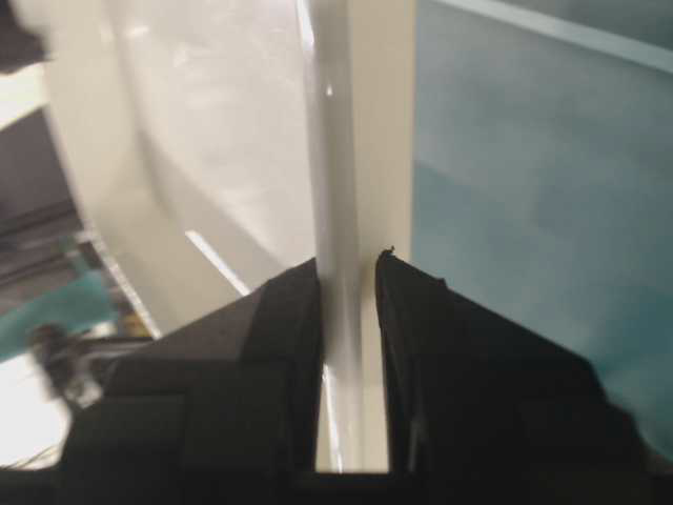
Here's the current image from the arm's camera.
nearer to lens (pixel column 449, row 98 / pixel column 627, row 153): pixel column 627, row 153
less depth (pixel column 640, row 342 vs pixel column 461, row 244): pixel column 640, row 342
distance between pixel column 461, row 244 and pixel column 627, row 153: 0.231 meters
